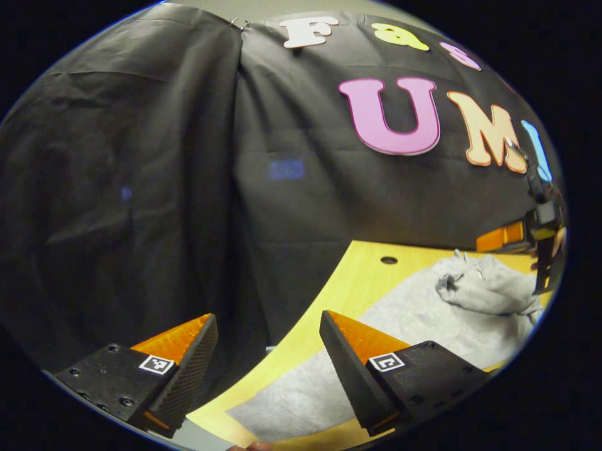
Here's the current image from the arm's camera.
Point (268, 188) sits 65.8 cm from the camera.
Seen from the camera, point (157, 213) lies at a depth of 32.0 cm.
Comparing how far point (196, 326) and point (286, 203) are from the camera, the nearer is point (196, 326).
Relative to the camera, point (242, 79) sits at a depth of 54.7 cm.
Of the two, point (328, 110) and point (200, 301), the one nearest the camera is point (200, 301).
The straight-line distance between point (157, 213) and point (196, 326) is 32.0 cm.
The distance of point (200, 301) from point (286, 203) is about 43.7 cm.
